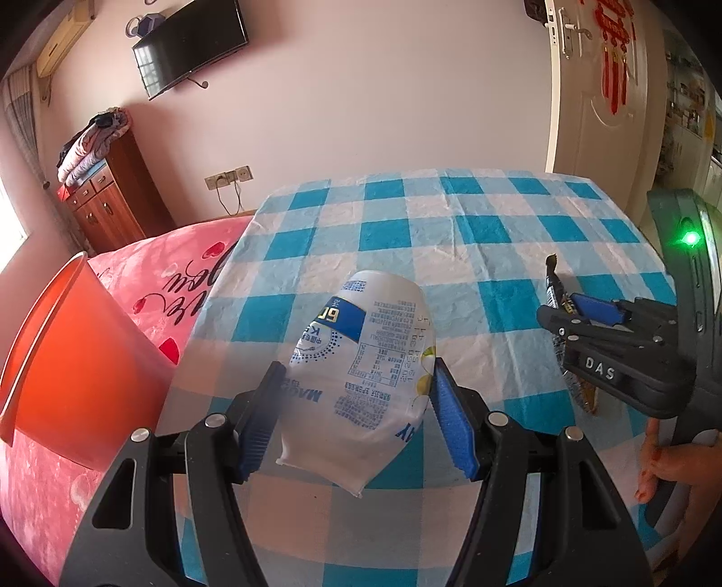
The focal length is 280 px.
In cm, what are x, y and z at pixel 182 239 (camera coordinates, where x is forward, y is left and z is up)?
(62.7, 46.8, 15.0)

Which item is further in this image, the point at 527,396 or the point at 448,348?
the point at 448,348

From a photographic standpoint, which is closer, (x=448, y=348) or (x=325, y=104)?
(x=448, y=348)

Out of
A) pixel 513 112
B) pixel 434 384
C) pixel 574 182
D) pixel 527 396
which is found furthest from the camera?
pixel 513 112

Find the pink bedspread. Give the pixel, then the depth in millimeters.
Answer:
(180,270), 534 millimeters

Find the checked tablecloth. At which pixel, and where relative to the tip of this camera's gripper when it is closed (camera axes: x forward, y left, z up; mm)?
(451,225), offset (167, -108, 114)

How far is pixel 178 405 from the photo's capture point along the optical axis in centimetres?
19.8

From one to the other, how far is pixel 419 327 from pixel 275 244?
0.259 metres

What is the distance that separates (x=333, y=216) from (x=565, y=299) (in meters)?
0.283

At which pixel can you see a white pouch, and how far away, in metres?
(365,361), 0.110 metres

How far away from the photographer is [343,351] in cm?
11.2

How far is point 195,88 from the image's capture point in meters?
1.009

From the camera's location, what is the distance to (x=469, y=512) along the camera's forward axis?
11.8 cm

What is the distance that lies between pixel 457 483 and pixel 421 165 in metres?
1.441

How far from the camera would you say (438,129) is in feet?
3.768

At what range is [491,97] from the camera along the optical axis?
0.957m

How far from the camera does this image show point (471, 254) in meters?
0.261

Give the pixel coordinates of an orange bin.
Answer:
(67, 361)

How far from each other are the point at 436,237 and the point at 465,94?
3.927 ft

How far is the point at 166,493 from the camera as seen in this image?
0.167 feet

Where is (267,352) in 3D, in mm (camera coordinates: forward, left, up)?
(224, 76, -49)
